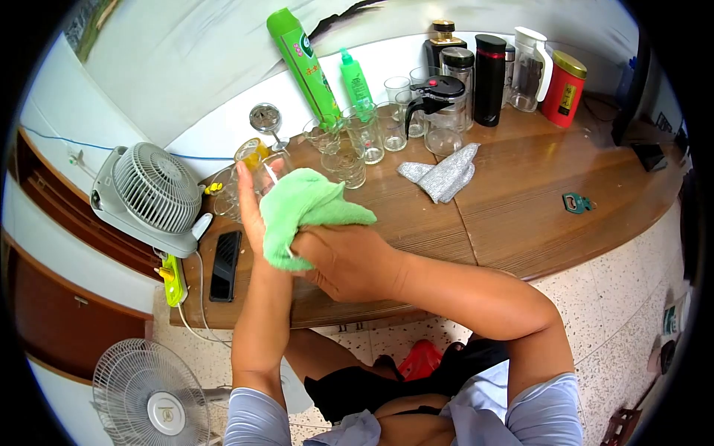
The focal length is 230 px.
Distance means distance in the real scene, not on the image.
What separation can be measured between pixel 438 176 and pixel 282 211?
11.11 inches

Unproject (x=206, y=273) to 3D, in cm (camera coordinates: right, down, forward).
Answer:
(-34.5, 10.8, 45.9)

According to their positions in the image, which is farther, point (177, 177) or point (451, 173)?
point (177, 177)

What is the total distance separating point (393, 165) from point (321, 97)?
0.735 feet

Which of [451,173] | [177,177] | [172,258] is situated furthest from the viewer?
[172,258]

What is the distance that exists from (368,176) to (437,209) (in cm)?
16.8

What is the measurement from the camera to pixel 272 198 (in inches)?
9.35

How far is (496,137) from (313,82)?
42.1 cm

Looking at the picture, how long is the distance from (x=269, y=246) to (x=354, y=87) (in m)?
0.405

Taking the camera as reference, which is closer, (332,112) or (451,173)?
(451,173)

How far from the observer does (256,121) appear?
25.94 inches

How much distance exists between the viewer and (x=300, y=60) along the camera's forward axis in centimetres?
36.0

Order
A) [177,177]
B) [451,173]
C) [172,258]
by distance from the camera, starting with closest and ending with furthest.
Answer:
[451,173] → [177,177] → [172,258]

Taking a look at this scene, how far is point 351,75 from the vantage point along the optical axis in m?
0.412

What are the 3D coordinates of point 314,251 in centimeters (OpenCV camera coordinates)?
(-3.7, 2.4, 23.1)

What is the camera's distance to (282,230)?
21.6 centimetres

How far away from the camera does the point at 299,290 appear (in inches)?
15.54

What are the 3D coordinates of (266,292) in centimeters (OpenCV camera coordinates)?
(-11.4, 8.7, 28.6)

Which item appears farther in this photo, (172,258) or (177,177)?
(172,258)

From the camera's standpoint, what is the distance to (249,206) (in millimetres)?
253

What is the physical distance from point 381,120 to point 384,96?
0.352 feet

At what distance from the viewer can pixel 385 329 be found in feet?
3.488

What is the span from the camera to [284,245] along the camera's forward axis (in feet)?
0.728
